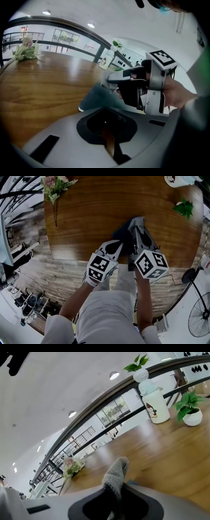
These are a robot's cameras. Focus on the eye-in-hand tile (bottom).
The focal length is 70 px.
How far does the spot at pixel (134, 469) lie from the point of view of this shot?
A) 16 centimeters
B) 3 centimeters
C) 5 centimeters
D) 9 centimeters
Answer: A)
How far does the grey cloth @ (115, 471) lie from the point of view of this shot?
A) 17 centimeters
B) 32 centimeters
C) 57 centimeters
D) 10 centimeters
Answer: D)
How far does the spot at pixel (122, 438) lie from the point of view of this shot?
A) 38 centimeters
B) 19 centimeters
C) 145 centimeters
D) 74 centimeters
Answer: A)
